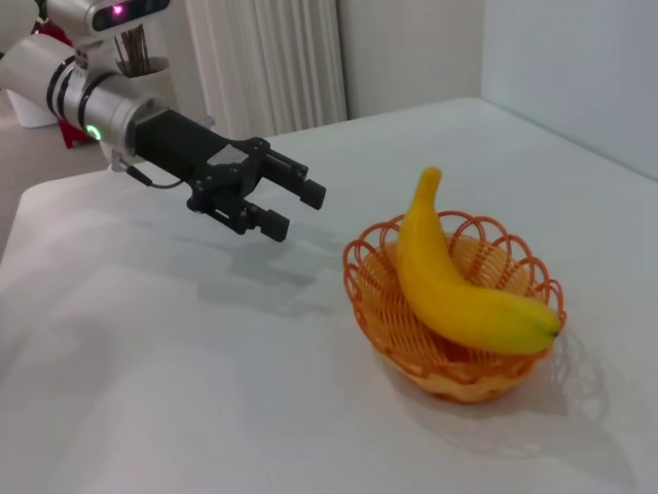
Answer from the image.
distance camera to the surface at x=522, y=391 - 36.6 centimeters
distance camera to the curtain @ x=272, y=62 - 191.1 centimeters
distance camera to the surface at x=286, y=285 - 49.6 centimeters
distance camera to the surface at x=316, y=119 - 209.0 centimeters
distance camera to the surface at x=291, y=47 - 191.8 centimeters
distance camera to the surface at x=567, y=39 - 66.5 centimeters
